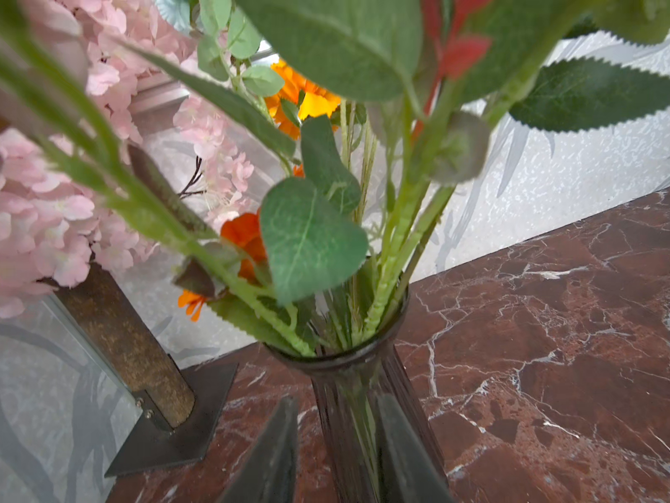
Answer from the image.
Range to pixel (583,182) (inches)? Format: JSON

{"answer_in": 21.4}

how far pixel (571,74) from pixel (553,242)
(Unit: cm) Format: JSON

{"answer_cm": 50.6}

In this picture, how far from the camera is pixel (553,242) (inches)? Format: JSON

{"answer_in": 20.0}

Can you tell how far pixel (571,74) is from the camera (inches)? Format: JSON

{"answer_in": 4.3}

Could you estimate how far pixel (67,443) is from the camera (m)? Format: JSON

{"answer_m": 0.382}

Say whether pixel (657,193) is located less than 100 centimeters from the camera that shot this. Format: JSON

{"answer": true}

